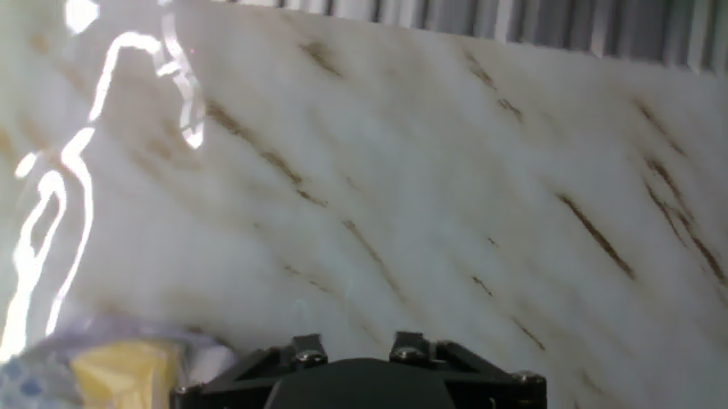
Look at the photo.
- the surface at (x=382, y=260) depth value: 0.424 meters
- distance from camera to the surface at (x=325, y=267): 0.426 meters
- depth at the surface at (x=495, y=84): 0.423 meters
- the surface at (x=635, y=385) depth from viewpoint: 0.416 meters
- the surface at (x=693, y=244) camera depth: 0.416 meters
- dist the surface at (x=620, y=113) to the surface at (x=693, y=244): 0.121 meters
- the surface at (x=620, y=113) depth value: 0.419 meters
